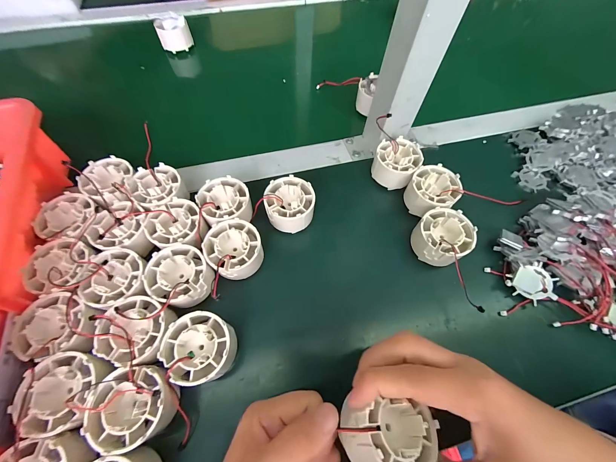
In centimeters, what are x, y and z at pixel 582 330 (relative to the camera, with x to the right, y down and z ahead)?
(25.5, 9.3, 24.3)

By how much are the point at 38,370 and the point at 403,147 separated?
0.387 meters

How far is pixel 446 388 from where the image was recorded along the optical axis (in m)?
0.145

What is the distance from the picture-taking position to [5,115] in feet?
0.840

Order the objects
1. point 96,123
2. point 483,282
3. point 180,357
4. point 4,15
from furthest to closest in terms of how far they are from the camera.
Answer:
point 96,123
point 4,15
point 483,282
point 180,357

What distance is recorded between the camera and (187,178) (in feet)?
1.064

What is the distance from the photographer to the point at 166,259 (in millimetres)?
231

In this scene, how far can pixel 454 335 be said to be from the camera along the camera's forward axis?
0.242 meters

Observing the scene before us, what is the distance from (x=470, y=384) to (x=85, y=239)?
0.321 m

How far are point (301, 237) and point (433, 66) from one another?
0.214 m

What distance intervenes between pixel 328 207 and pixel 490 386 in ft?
0.720

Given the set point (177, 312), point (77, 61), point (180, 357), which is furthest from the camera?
point (77, 61)

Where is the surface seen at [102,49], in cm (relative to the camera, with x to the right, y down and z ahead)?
(-67.3, -59.5, 85.7)

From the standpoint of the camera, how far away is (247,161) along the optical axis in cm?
33.1

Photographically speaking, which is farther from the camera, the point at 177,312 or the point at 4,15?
the point at 4,15

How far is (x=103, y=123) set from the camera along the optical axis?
0.911m

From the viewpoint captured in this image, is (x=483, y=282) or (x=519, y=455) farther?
(x=483, y=282)

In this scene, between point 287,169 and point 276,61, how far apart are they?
47.8cm

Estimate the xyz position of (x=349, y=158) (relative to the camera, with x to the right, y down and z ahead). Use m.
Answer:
(0.054, -0.095, 0.343)

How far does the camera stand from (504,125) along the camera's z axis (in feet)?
1.268

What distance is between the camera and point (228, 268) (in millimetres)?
235

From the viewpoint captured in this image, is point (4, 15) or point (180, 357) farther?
point (4, 15)

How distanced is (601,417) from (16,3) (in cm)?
116.0
